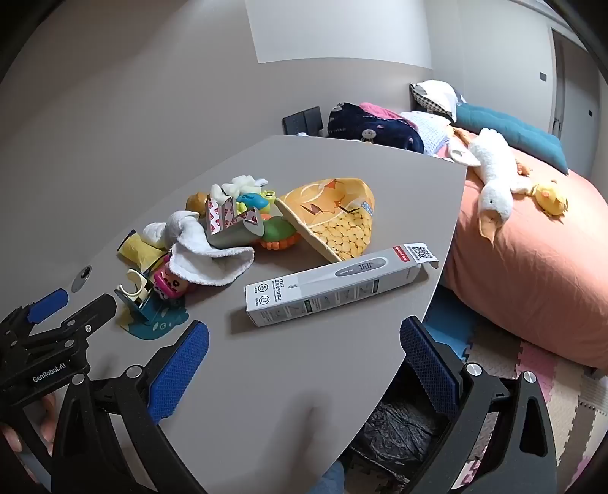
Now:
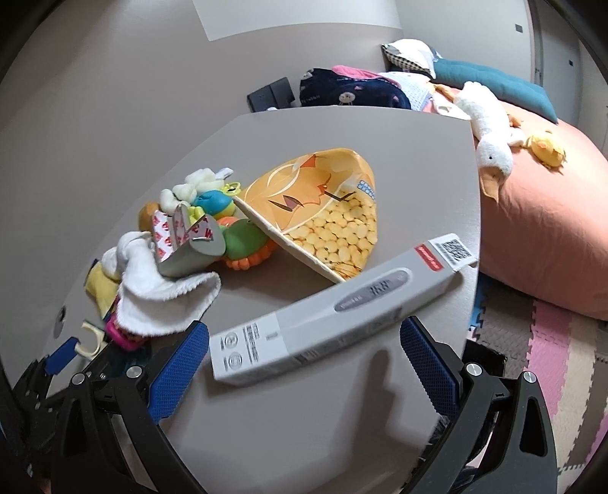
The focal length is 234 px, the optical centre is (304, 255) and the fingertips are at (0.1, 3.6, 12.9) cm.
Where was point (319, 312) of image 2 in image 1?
[325, 275]
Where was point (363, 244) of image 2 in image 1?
[359, 242]
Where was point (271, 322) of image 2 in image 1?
[292, 279]
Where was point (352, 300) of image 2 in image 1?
[347, 271]
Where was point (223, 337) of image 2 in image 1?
[257, 285]
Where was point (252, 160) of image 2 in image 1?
[282, 175]
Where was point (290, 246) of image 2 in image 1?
[311, 236]
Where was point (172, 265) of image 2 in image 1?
[221, 237]
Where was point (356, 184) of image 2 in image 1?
[360, 203]
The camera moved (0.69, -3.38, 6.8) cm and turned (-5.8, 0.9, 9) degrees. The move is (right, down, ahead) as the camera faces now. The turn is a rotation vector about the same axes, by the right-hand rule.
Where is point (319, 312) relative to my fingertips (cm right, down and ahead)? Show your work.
Match in image 1: (325, 275)
Lens distortion: small
With the camera's turn undone = (325, 275) rotated by (5.8, -0.9, -9) degrees = (322, 248)
Disparity in y = 248 - 312 = -64 px
Pixels from centre = 248 - 255 = -7 px
Depth = (focal length × move down - pixels from centre × move ahead) / disparity = (234 × (-3.38) - (-7) × 6.8) / (-64) = (-790.92 - (-47.6)) / (-64) = -743.32 / (-64) = 11.6 cm
Right of the camera = (x - centre x) × depth / focal length = (319 - 304) × 11.6 / 234 = 0.7 cm
Down from the camera = (y - centre y) × depth / focal length = (312 - 255) × 11.6 / 234 = 2.8 cm
Offset = (right, down, depth) - fingertips = (0.7, 2.8, 11.6) - (0.1, 3.6, 12.9) = (0.6, -0.8, -1.3) cm
Between the fingers? maybe
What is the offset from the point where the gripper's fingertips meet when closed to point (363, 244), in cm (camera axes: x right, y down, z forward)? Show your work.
Match in image 1: (359, 242)
Lens distortion: small
With the camera's turn undone = (359, 242) rotated by (5.8, -0.9, -9) degrees = (351, 210)
Disparity in y = 210 - 244 = -34 px
Pixels from centre = 210 - 255 = -45 px
Depth = (focal length × move down - pixels from centre × move ahead) / disparity = (234 × (-3.38) - (-45) × 6.8) / (-34) = (-790.92 - (-306)) / (-34) = -484.92 / (-34) = 14.3 cm
Right of the camera = (x - centre x) × depth / focal length = (363 - 304) × 14.3 / 234 = 3.6 cm
Down from the camera = (y - centre y) × depth / focal length = (244 - 255) × 14.3 / 234 = -0.7 cm
Offset = (right, down, depth) - fingertips = (3.6, -0.7, 14.3) - (0.1, 3.6, 12.9) = (3.5, -4.3, 1.4) cm
Between the fingers? no
